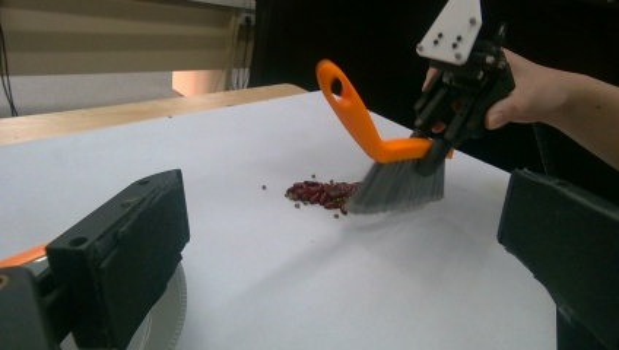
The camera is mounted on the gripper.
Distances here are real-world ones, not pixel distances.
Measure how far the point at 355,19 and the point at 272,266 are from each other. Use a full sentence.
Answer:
The distance from the point at 355,19 to the point at 272,266 is 1.073 meters.
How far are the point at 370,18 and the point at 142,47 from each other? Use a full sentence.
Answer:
Taking depth into account, the point at 370,18 and the point at 142,47 are 1.043 meters apart.
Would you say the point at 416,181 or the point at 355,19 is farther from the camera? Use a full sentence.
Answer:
Looking at the point at 416,181 and the point at 355,19, the one further back is the point at 355,19.
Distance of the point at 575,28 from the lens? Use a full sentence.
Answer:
From the look of it, the point at 575,28 is 0.773 meters from the camera.
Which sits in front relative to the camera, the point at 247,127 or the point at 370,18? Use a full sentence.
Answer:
For the point at 247,127 versus the point at 370,18, closer to the camera is the point at 247,127.
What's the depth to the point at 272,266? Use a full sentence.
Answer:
The point at 272,266 appears at a camera distance of 0.263 meters.
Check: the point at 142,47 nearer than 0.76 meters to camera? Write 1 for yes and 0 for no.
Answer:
0
